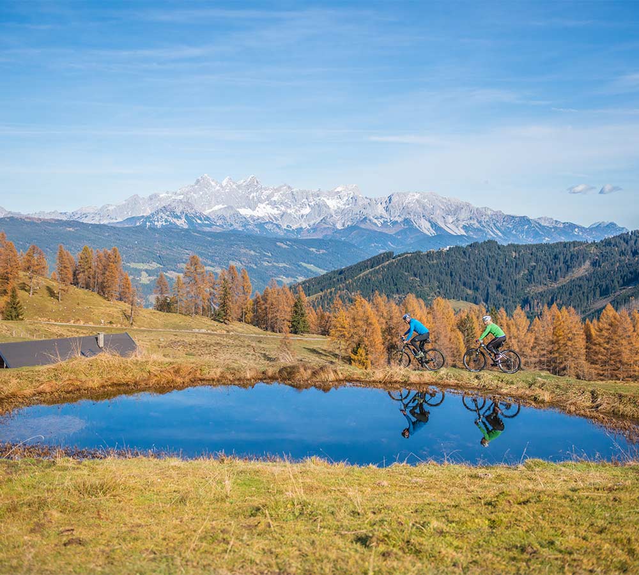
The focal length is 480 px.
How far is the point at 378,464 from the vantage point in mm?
17172

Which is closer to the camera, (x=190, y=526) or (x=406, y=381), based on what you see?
(x=190, y=526)

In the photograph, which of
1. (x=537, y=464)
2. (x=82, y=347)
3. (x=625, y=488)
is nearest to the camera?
(x=625, y=488)

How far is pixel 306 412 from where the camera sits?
25.6m

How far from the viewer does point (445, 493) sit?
1103 centimetres

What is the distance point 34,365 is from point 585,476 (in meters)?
33.8

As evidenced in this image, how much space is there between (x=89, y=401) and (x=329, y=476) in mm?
17962

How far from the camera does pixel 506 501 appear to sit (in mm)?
9734

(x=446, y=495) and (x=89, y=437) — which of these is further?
(x=89, y=437)

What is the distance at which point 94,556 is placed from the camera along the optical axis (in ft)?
24.2

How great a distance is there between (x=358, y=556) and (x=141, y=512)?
479 centimetres

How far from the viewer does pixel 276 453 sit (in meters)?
18.7

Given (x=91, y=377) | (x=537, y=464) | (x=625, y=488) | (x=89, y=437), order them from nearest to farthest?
(x=625, y=488)
(x=537, y=464)
(x=89, y=437)
(x=91, y=377)

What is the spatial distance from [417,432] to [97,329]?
68.9 meters

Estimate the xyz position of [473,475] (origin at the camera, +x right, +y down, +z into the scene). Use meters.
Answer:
(4.37, 5.32, 13.56)

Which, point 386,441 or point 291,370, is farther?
point 291,370

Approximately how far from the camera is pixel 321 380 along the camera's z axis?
33.1 metres

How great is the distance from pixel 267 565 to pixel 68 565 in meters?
2.94

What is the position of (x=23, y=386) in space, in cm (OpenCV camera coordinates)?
(-1619, 544, 2627)

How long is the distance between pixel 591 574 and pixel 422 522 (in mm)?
2756

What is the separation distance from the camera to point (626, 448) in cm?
1966

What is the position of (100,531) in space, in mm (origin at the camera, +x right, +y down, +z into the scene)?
(-3884, 4314, 8484)

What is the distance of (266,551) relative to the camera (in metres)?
7.48
